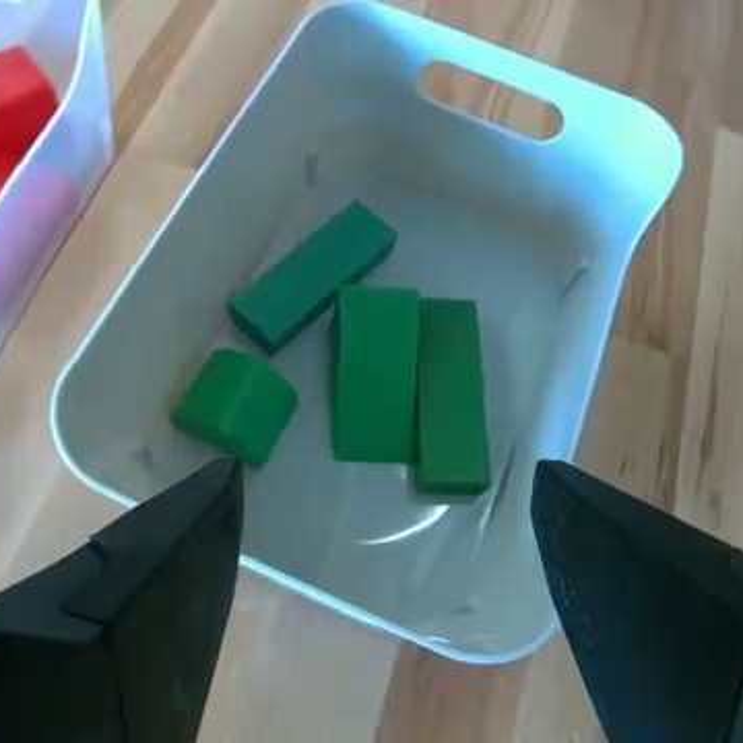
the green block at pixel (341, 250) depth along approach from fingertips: 18 centimetres
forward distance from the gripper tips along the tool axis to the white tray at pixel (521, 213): 20 centimetres
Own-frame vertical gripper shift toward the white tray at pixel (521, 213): up
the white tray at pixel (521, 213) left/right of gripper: right
